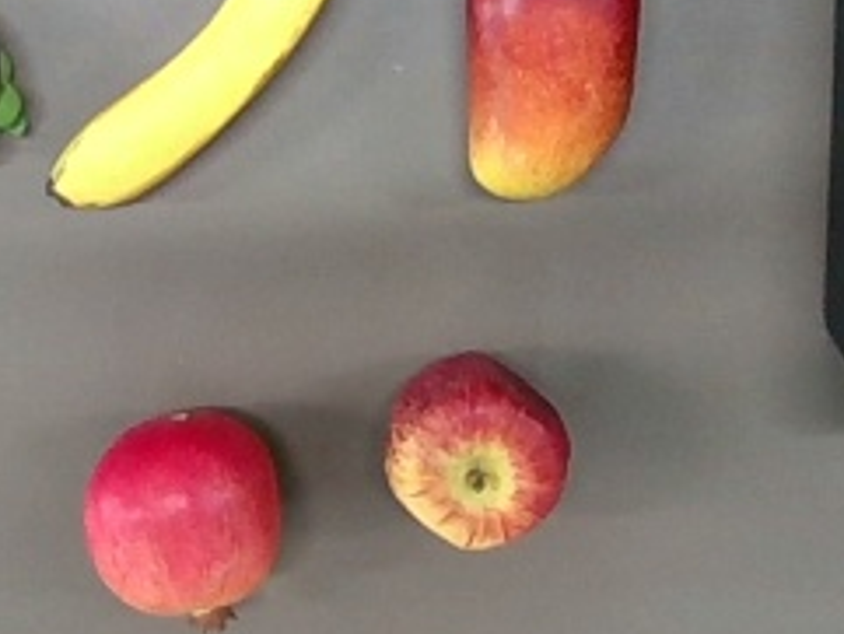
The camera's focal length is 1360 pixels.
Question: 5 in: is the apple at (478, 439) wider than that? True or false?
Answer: false

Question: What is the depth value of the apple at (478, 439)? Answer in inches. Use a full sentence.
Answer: The apple at (478, 439) appears at a camera distance of 19.7 in.

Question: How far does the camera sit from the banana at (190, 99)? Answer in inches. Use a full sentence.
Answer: From where the picture was taken, the banana at (190, 99) is about 19.8 in away.

